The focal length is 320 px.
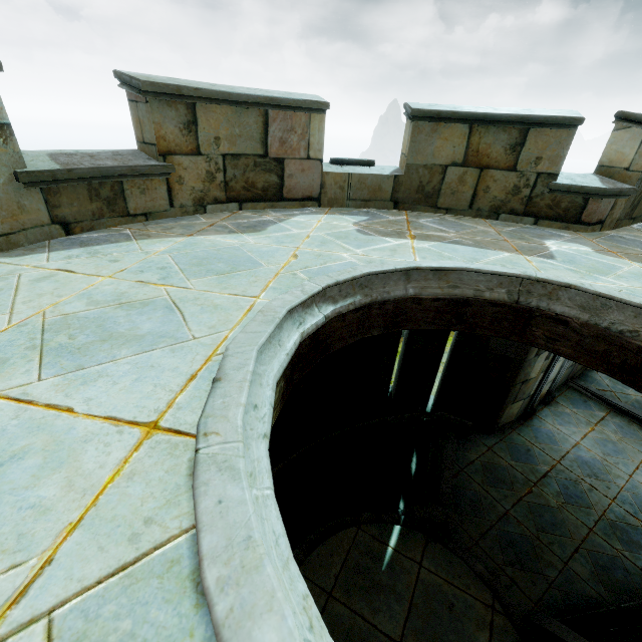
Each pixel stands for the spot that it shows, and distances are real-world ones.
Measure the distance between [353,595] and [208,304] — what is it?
471 cm

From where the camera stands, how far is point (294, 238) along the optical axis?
371cm

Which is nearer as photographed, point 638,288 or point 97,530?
point 97,530

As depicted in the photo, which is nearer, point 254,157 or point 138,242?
point 138,242

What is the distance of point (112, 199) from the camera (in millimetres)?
3592

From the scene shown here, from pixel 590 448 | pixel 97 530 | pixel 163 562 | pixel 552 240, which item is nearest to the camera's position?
pixel 163 562

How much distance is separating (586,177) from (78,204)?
6.65 meters

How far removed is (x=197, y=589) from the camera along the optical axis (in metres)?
0.88

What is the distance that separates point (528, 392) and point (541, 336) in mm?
4611

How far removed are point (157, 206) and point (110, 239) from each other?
906 mm

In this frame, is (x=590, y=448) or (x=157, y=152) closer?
(x=157, y=152)

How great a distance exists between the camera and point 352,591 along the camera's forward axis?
14.9 ft

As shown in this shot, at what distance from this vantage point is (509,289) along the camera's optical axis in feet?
9.92

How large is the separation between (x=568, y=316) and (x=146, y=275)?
3.65m

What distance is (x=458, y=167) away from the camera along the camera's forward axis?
4969mm

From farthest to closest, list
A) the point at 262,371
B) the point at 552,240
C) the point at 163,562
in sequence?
the point at 552,240
the point at 262,371
the point at 163,562

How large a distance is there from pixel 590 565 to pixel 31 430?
731 cm

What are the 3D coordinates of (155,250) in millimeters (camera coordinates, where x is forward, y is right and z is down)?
(3115, -1601, -686)

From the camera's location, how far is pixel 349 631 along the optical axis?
4.16 meters

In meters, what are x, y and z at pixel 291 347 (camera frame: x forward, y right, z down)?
(2.08, -0.19, 0.17)

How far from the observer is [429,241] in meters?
3.93

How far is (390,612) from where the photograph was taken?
4352mm

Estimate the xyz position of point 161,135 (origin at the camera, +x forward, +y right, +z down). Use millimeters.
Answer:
(3729, -1858, -2150)
